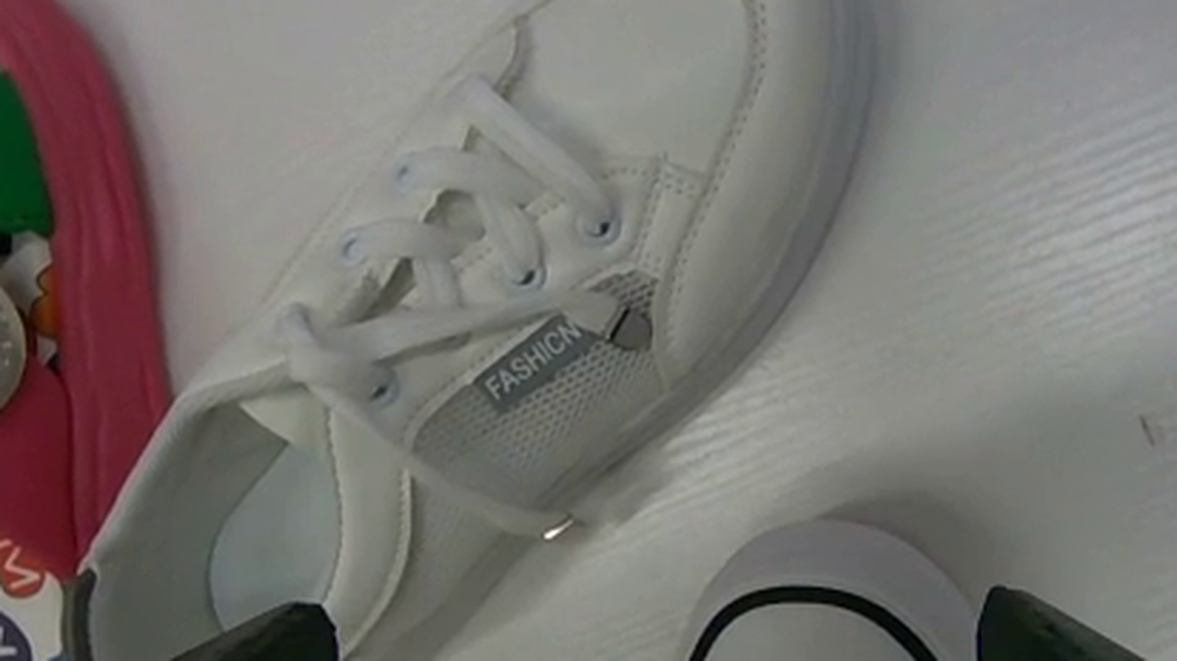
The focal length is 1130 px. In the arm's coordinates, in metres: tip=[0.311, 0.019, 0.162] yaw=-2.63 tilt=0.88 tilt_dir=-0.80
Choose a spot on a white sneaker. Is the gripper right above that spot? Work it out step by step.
White sneaker: at (594, 217)
Spot straight below the gripper: (812, 547)
Error right in the image ≈ -0.042 m
Error up in the image ≈ 0.071 m
Image right, in the arm's axes = (cos(yaw), sin(yaw)) = (cos(-2.63), sin(-2.63)) = (-0.872, -0.490)
Image up, in the arm's axes = (-sin(yaw), cos(yaw)) = (0.490, -0.872)
Move = error right × image right + error up × image up = -0.042 × (-0.872, -0.490) + 0.071 × (0.490, -0.872) = (0.071, -0.041) m
New position = tip + move = (0.311, 0.019) + (0.071, -0.041) = (0.382, -0.022) m
Length of the move = √(0.071² + (-0.041)²) = 0.082 m
Lined up (within 0.02 m)? 0.082 ≥ 0.02, so no
